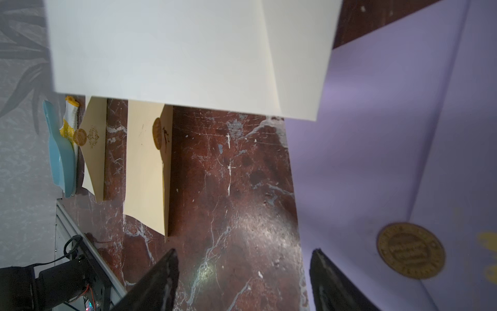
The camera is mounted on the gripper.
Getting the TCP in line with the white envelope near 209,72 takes 13 millimeters left and 85 millimeters up.
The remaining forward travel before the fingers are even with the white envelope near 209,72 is 8 millimeters.
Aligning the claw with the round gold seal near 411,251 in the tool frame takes 86 millimeters right and 8 millimeters up.
